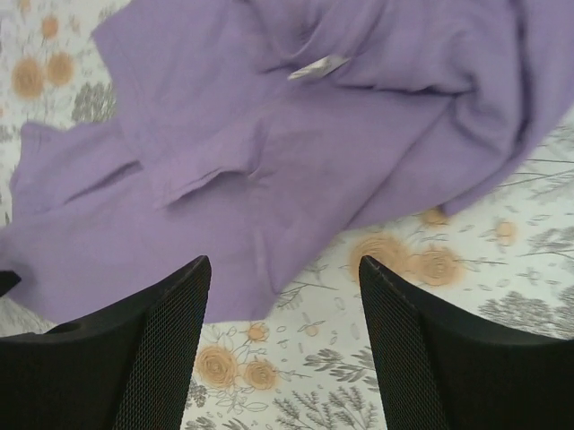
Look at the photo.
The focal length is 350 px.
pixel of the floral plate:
No floral plate in this image
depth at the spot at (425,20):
21 cm
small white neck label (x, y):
(309,66)
